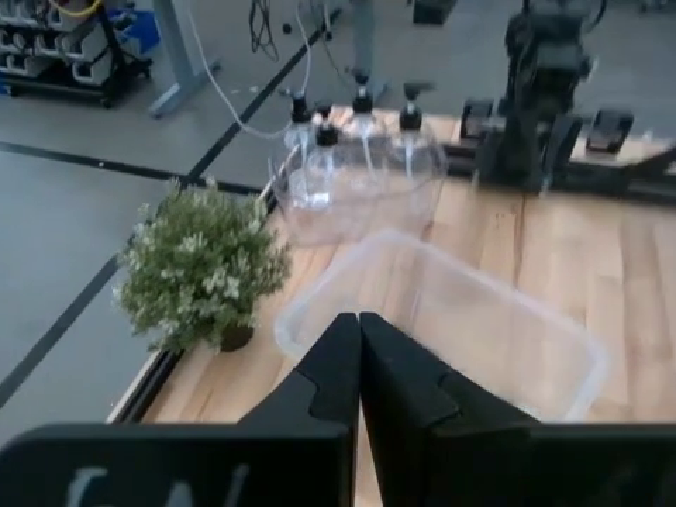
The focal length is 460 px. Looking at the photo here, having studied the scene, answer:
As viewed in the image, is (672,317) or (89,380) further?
(89,380)

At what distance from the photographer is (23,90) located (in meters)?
3.065

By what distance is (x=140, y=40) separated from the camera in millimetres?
3215

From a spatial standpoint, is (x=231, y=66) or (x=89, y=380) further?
(x=231, y=66)

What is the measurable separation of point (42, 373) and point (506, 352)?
1618mm

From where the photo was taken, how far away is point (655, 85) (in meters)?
2.622

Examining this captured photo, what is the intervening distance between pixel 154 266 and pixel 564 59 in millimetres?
485

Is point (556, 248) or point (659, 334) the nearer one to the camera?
point (659, 334)

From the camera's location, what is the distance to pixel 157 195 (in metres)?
2.208

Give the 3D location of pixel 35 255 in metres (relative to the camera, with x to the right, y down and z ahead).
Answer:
(-1.354, 0.009, 1.970)

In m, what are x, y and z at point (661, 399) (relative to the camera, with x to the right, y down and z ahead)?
(0.357, 0.161, 0.513)

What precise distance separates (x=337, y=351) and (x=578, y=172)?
0.794 meters

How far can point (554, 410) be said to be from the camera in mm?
512

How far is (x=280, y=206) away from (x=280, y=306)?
0.172m

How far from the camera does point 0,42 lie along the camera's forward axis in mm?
2767

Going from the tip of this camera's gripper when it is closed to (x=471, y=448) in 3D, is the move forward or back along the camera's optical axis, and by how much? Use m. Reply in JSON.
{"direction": "back", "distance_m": 0.062}

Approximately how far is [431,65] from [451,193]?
8.233 feet

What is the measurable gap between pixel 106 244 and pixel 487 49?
2.646 meters

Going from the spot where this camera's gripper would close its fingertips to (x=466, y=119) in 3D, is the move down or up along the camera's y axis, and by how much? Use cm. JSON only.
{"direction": "up", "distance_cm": 18.9}

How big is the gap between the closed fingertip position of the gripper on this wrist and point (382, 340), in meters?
0.022

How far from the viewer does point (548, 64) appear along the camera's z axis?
0.508 metres

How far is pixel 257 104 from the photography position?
108.75 inches

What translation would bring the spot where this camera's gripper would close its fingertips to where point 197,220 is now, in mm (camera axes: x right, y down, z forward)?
(-145, -53, 339)

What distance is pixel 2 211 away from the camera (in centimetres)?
220.4

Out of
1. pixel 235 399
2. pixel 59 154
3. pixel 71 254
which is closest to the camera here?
pixel 235 399

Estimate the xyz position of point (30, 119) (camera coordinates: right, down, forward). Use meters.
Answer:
(-1.977, -0.864, 2.826)

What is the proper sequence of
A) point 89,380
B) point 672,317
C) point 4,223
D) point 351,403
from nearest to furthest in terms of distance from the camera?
point 351,403
point 672,317
point 89,380
point 4,223
